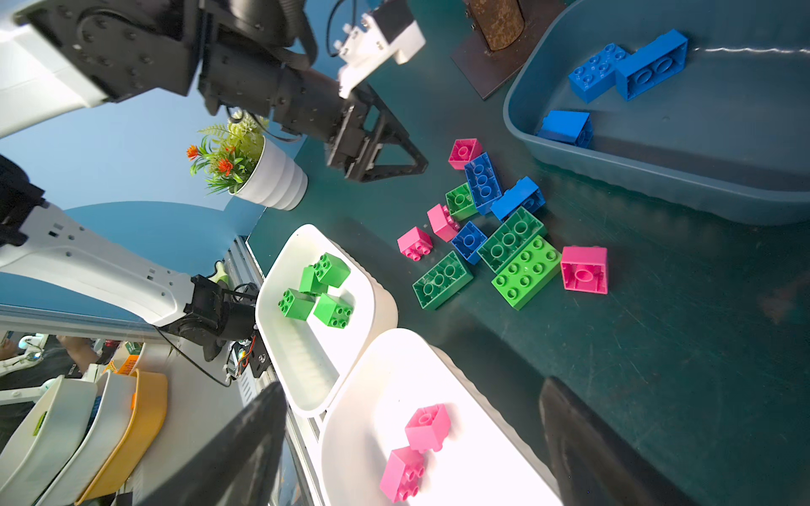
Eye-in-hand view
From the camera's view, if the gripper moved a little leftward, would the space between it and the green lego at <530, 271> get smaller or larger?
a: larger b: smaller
a

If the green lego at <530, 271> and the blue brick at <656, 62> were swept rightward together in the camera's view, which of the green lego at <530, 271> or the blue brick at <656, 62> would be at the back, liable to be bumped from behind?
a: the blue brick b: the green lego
b

